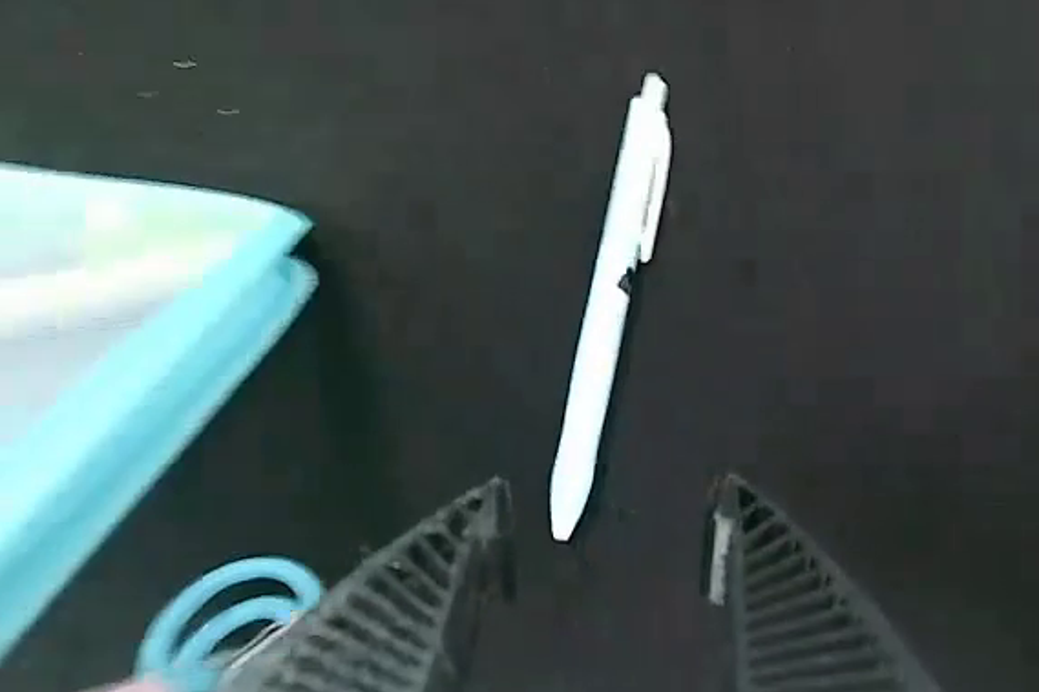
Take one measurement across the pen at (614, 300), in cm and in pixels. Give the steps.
Physical size ≈ 15.0 cm
Edges: (564, 540), (661, 80)
Apparent size = √((661 − 564)² + (540 − 80)²) = 470 px
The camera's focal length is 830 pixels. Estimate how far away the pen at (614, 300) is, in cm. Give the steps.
Distance from the camera = focal length × physical size ÷ apparent size = 830 × 15.0 ÷ 470 = 26.5 cm
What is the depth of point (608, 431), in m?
0.24
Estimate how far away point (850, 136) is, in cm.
26.2
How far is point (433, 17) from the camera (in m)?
0.28
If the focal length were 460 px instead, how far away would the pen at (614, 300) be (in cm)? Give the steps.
Distance from the camera = focal length × physical size ÷ apparent size = 460 × 15.0 ÷ 470 = 14.7 cm
